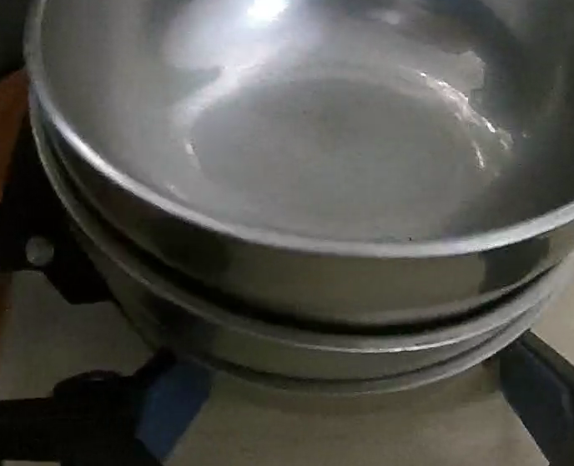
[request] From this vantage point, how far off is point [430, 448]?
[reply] around 14.7 centimetres
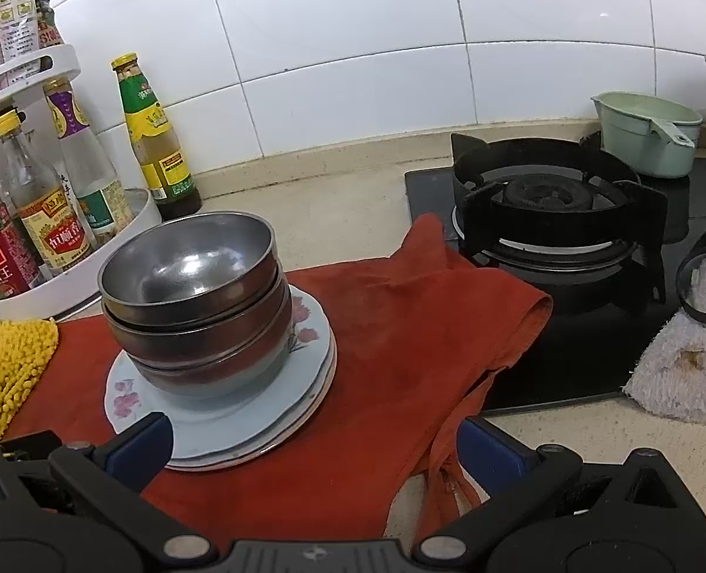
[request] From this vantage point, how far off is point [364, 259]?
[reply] around 42.1 centimetres
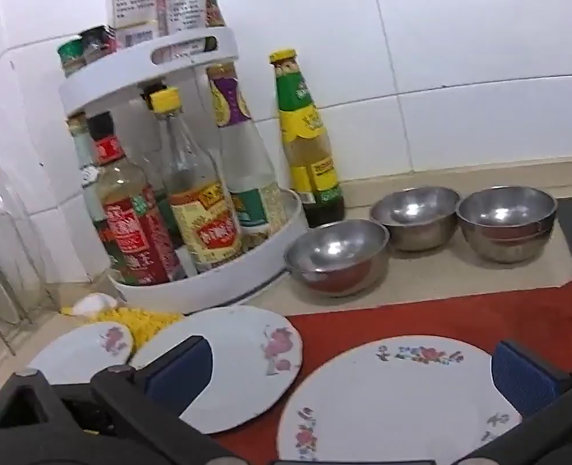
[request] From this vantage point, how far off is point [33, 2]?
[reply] around 49.2 centimetres
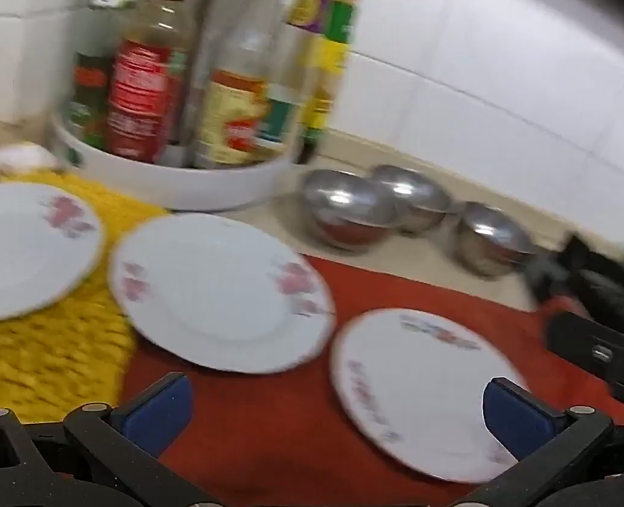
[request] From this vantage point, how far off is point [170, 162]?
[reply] around 42.3 centimetres
